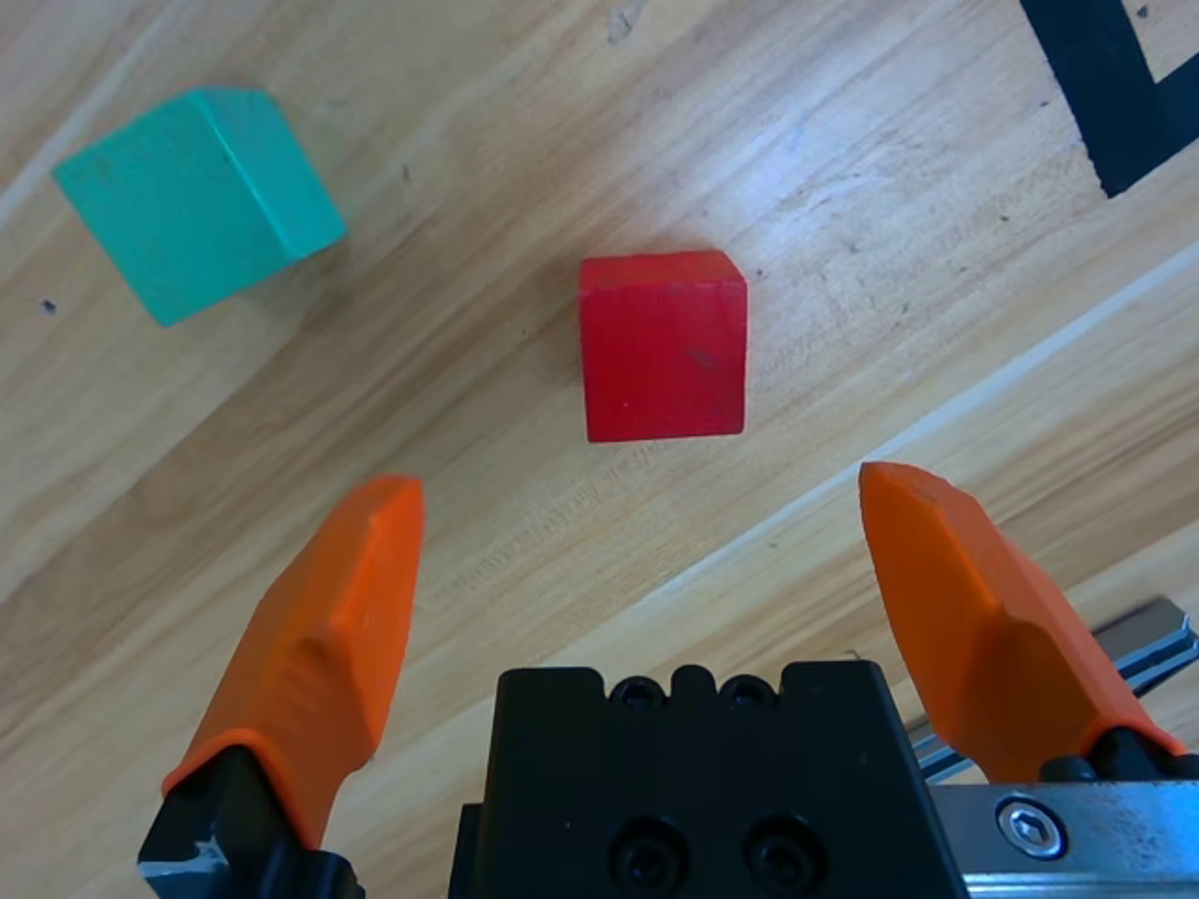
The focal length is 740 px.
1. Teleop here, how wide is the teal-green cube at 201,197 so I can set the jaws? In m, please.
0.054 meters
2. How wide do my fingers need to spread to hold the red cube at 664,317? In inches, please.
1.5 inches
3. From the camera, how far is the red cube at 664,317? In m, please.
0.174 meters
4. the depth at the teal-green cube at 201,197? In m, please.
0.162 meters
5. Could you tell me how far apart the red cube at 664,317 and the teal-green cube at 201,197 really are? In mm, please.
107 millimeters
